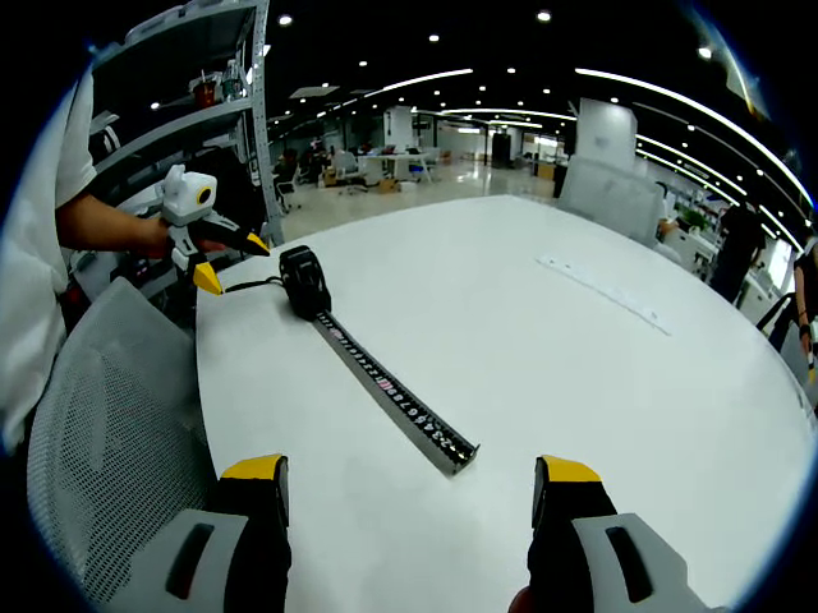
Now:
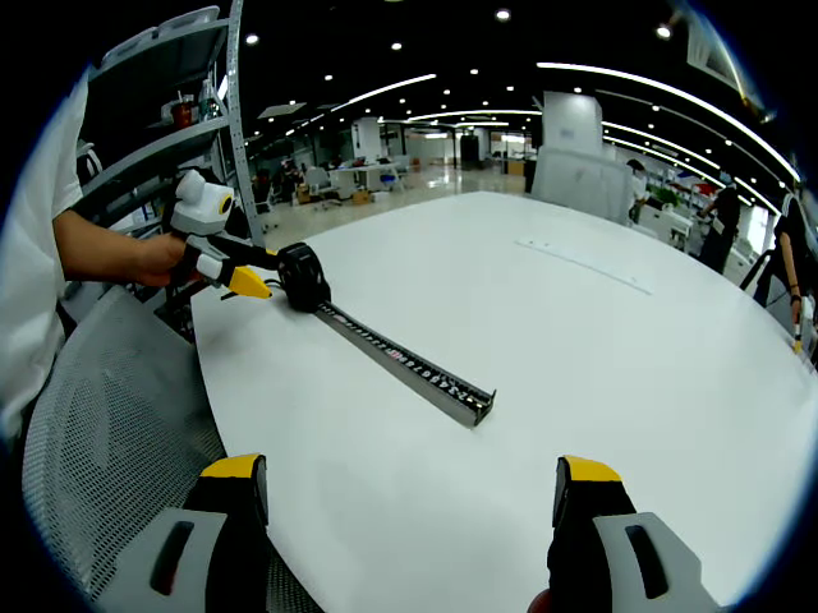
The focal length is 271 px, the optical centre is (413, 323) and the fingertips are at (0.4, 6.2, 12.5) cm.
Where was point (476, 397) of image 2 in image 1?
[459, 446]
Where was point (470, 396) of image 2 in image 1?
[454, 444]
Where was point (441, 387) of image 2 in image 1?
[425, 430]
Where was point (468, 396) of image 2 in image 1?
[451, 444]
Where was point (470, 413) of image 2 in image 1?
[450, 463]
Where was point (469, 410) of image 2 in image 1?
[449, 460]
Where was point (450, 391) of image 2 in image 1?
[434, 436]
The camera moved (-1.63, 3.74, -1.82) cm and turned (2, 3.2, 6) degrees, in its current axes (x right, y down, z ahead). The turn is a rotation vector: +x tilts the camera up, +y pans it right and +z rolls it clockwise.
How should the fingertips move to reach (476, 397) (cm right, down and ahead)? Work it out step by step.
Same point in image 1: (459, 446)
Lens distortion: too large to triangulate
Depth by eye ~ 20.3 cm
Right of the camera ~ 4.9 cm
Down from the camera ~ 5.8 cm
From the fingertips = (right, down, depth) - fingertips = (4.9, 5.8, 20.3) - (0.4, 6.2, 12.5) = (4.5, -0.4, 7.8) cm
Between the fingers? no
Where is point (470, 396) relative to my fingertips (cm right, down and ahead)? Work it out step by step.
Same point in image 1: (454, 444)
Lens distortion: too large to triangulate
Depth by eye ~ 20.5 cm
Right of the camera ~ 4.5 cm
Down from the camera ~ 5.8 cm
From the fingertips = (right, down, depth) - fingertips = (4.5, 5.8, 20.5) - (0.4, 6.2, 12.5) = (4.1, -0.4, 8.0) cm
Between the fingers? no
